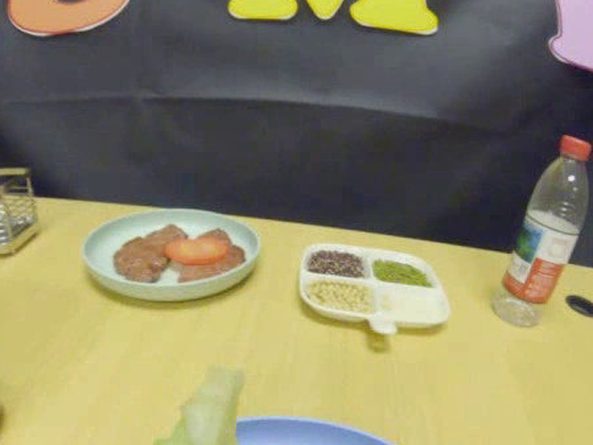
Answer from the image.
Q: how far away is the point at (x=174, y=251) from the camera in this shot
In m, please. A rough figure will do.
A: Roughly 0.46 m.
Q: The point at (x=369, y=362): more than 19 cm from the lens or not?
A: yep
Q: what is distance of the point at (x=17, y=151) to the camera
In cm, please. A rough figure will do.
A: Maybe 70 cm.
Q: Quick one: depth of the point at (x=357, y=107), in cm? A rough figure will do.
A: Somewhere near 71 cm.
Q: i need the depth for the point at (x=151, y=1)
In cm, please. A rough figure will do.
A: Close to 64 cm.
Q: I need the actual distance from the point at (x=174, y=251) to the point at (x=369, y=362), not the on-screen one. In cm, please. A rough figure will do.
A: Close to 25 cm.
